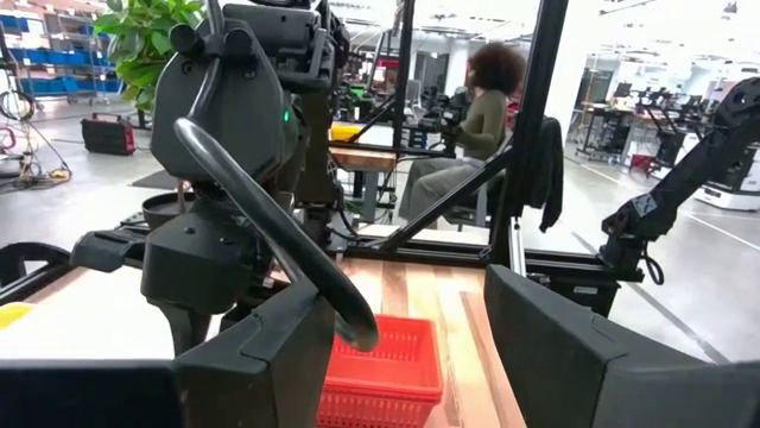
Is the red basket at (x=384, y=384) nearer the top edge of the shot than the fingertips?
no
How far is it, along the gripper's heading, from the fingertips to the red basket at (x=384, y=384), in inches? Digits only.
7.1
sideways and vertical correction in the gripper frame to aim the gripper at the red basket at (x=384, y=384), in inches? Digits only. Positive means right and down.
-0.4, 8.1
